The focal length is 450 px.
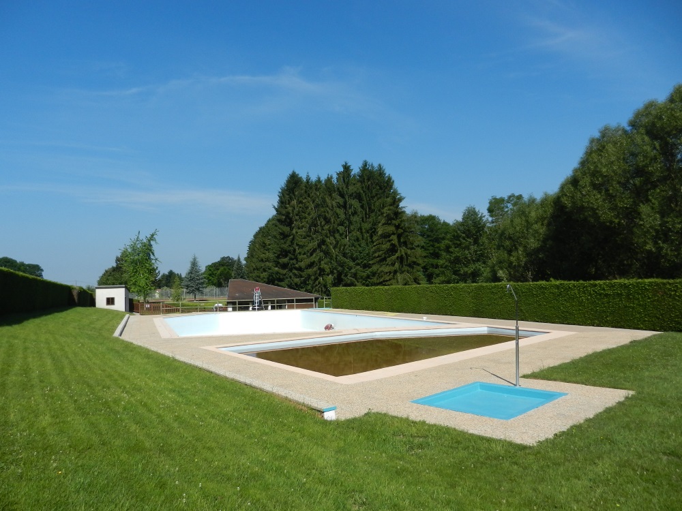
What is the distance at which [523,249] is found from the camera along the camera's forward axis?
33.3m

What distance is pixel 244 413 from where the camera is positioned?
586cm

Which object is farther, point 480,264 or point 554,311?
point 480,264

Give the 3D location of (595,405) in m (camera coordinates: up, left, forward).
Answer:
(-2.16, -3.67, 6.53)

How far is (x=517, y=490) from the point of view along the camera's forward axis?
12.6ft

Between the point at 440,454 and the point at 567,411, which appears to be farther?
the point at 567,411

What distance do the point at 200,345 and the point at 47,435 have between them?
10.8 metres

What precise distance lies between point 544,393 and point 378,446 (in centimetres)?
394

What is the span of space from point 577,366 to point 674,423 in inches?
178

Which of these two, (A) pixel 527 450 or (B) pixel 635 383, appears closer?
(A) pixel 527 450

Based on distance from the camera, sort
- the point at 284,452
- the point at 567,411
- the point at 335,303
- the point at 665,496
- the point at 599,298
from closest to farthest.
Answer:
the point at 665,496 < the point at 284,452 < the point at 567,411 < the point at 599,298 < the point at 335,303

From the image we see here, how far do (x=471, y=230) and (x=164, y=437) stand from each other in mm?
45733

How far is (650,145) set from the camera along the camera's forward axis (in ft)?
71.9

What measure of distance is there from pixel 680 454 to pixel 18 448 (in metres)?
5.99

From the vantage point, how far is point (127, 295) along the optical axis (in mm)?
39438

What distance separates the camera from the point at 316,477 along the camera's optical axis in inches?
156

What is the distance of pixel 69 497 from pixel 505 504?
125 inches

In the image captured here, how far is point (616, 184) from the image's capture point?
22891 millimetres

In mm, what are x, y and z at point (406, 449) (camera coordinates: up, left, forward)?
(-2105, -714, 4918)

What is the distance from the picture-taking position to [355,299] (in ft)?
119

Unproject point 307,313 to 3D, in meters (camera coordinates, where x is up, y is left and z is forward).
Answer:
(-4.21, 2.47, 33.12)

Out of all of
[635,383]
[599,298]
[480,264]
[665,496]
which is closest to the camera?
[665,496]

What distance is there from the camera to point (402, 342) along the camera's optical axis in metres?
17.6
